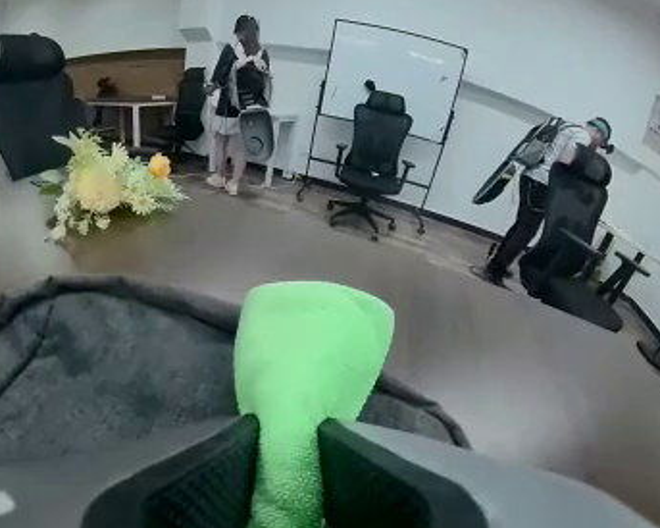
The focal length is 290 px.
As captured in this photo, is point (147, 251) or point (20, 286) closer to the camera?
point (20, 286)

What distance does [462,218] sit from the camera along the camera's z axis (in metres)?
3.056

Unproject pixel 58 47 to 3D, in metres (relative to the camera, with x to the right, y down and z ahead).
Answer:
(-1.027, -0.881, 0.696)

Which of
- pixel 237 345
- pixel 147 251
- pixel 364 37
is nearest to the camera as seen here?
pixel 237 345

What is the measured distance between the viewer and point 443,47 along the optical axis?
85.09 inches

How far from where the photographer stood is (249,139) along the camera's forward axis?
237.1 centimetres

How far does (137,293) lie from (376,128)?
2.609 meters

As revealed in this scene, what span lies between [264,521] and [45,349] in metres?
0.157

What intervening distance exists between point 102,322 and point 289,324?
0.126 metres

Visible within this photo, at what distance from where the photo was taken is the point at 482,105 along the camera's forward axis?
2.501 m

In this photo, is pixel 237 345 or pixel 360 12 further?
pixel 360 12

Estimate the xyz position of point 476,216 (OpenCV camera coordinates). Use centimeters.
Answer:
(158.1, -51.0, 301.8)

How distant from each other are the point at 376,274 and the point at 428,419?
0.811 feet

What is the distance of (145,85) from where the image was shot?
306.7 centimetres

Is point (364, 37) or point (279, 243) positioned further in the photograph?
point (364, 37)

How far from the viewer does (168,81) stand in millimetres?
3010

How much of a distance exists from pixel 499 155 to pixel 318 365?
328.7cm

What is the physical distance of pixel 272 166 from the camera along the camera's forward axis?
287.8 centimetres

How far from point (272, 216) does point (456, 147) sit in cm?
286.9

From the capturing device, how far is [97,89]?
315.2 centimetres

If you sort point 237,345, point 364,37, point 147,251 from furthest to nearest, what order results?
point 364,37, point 147,251, point 237,345

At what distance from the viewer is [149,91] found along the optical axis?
3.094 m

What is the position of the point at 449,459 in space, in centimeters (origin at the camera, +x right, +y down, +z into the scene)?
(3.3, 5.1, 6.6)
